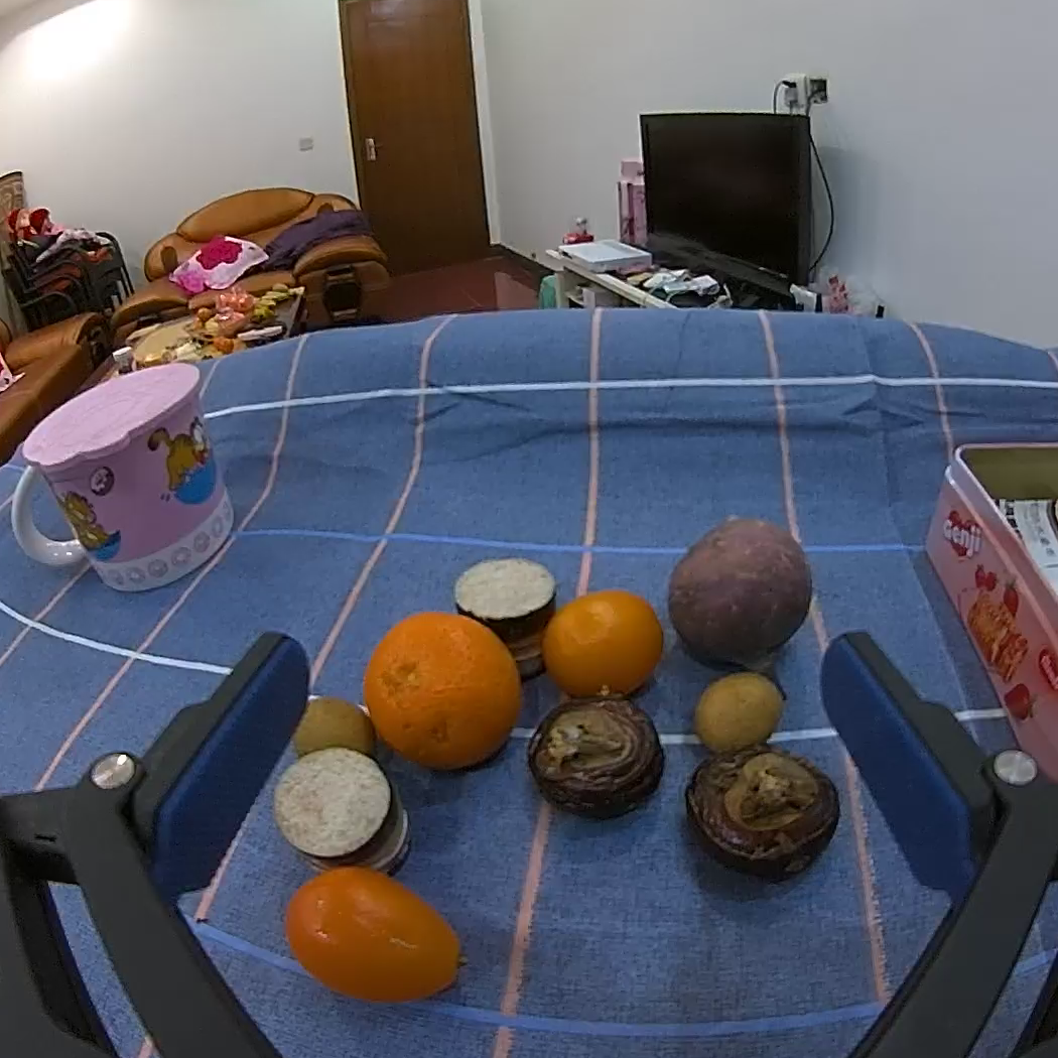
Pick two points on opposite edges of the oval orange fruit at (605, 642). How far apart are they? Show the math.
Actual size ≈ 3.7 cm
Edges: (543, 644), (662, 642)
Size in pixels = √((662 − 543)² + (644 − 642)²) = 119 px
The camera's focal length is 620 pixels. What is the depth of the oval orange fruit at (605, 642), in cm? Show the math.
Depth = focal length × actual size / size in pixels = 620 × 3.7 / 119 = 19.3 cm
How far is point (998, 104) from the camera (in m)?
0.859
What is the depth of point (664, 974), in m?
0.109
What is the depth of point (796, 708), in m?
0.178
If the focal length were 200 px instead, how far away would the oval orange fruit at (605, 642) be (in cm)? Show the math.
Depth = focal length × actual size / size in pixels = 200 × 3.7 / 119 = 6.2 cm
